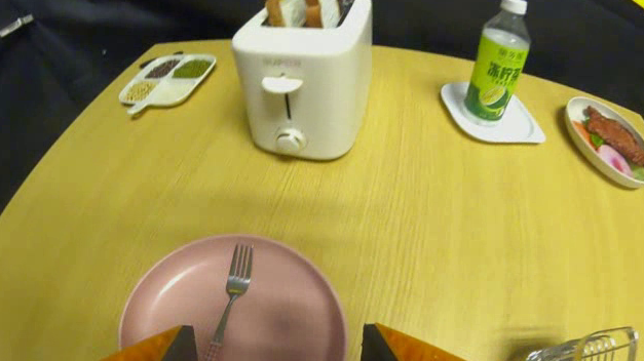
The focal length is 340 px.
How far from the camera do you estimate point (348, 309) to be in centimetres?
27.7

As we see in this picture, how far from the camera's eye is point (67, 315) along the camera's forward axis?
0.255 metres

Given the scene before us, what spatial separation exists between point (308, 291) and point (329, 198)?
12.5 cm

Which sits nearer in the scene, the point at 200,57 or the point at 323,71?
the point at 323,71

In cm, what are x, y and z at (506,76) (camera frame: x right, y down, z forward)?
(23.2, -15.1, 35.6)

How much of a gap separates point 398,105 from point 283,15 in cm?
22.5

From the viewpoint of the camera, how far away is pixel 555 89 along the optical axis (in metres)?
0.517

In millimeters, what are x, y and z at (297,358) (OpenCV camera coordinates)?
(-16, 165, 237)

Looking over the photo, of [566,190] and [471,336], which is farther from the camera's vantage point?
[566,190]

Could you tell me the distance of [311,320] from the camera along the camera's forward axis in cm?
26.0

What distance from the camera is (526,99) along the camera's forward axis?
0.487 meters

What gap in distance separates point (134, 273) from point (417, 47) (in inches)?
25.96

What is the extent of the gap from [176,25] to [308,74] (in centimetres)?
60.8

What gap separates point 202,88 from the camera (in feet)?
1.769

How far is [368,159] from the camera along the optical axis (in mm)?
402

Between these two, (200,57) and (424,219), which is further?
(200,57)

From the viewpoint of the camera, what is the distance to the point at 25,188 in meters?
0.395

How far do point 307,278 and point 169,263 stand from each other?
129 mm

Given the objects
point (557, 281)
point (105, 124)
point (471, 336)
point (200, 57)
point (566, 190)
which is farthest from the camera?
point (200, 57)

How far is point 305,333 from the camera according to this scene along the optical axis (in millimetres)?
252

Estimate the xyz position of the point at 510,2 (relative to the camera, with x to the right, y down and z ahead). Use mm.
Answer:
(224, -237, 288)

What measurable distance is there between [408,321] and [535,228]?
7.62 inches

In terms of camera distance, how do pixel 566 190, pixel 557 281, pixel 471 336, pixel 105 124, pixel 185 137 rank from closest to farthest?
1. pixel 471 336
2. pixel 557 281
3. pixel 566 190
4. pixel 185 137
5. pixel 105 124
